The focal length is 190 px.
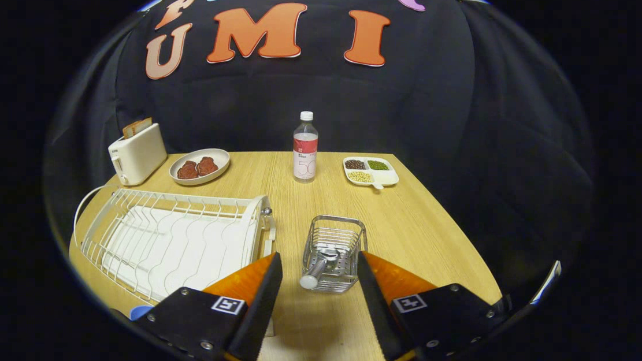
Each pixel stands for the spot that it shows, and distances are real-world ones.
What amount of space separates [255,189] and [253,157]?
186mm

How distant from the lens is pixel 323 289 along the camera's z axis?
0.656 feet

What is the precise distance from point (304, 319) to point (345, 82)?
2.357 feet

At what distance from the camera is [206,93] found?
1.756 ft

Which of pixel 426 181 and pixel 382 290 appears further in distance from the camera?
pixel 426 181

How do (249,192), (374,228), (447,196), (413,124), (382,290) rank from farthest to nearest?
(447,196), (413,124), (249,192), (374,228), (382,290)

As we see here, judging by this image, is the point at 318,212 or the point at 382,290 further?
the point at 318,212

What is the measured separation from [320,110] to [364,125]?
0.176m

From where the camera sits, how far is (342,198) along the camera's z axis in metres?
0.410

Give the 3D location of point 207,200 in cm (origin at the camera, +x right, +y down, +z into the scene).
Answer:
(-19.1, 3.9, 27.8)

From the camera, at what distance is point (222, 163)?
0.500 m

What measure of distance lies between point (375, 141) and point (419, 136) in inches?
7.55

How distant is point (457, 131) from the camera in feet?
2.024

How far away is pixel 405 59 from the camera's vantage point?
1.689ft

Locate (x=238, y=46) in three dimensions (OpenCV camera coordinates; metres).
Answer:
(-0.283, -0.532, 0.443)

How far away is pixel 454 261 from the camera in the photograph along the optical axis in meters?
0.248

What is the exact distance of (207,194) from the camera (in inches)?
14.95

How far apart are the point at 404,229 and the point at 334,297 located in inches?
7.97

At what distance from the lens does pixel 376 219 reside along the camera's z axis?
0.353 metres

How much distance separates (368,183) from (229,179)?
0.350 metres

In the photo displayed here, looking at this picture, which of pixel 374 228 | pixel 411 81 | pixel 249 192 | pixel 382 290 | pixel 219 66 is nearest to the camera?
pixel 382 290

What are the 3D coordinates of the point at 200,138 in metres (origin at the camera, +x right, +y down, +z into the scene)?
(-0.486, -0.192, 0.635)

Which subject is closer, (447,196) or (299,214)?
(299,214)
